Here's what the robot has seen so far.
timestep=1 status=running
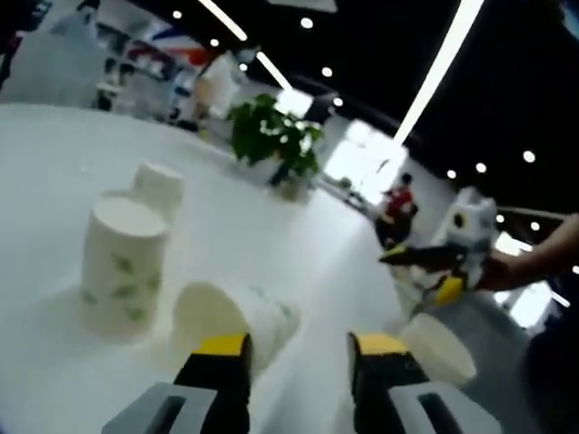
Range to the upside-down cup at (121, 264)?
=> 3.8 inches.
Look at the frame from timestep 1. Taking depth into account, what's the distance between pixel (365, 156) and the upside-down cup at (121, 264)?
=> 213.1 inches.
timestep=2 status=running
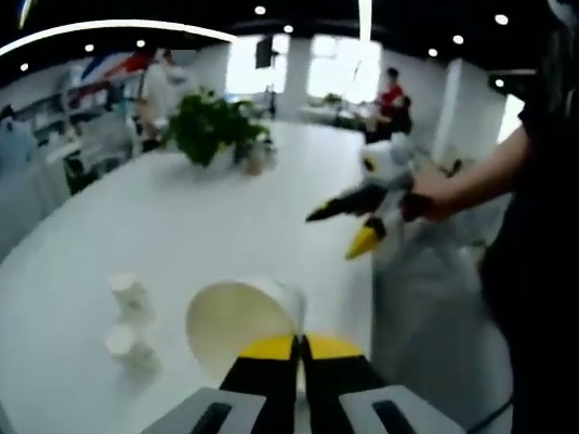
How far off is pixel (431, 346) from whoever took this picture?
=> 10.4 inches.
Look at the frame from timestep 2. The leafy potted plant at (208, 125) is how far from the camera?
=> 25.7 inches.
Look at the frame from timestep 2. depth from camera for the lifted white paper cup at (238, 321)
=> 4.4 inches.
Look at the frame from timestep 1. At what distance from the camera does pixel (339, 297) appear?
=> 13.7 inches.
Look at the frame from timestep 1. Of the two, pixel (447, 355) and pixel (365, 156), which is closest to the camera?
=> Pixel (447, 355).
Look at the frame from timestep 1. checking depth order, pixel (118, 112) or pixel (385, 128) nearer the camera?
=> Pixel (118, 112).
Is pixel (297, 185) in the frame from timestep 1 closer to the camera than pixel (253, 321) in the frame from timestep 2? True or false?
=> False.
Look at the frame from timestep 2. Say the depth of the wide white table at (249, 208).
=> 25.2 inches.
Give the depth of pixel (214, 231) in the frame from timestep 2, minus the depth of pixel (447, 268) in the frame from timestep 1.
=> 9.6 inches.
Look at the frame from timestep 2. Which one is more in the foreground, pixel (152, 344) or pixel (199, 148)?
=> Pixel (152, 344).
